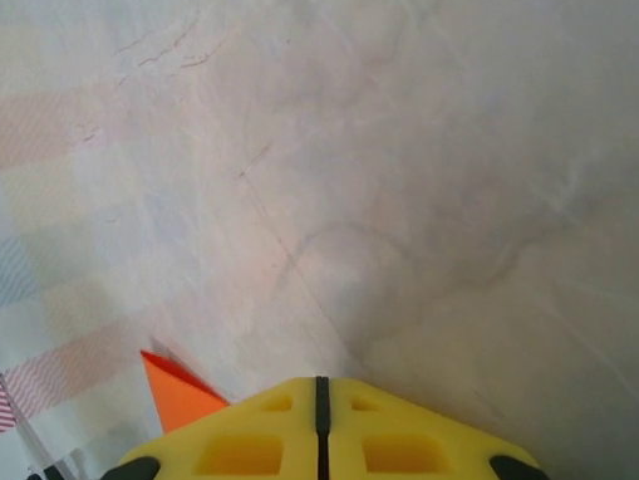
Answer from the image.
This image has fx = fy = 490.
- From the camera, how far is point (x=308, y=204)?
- 8.7 cm
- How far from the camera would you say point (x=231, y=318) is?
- 12.3 cm
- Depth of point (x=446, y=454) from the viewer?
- 6.6 cm
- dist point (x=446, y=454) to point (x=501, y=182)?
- 3.6 cm
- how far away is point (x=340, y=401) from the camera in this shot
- 8.0 cm
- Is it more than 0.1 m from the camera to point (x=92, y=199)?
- yes
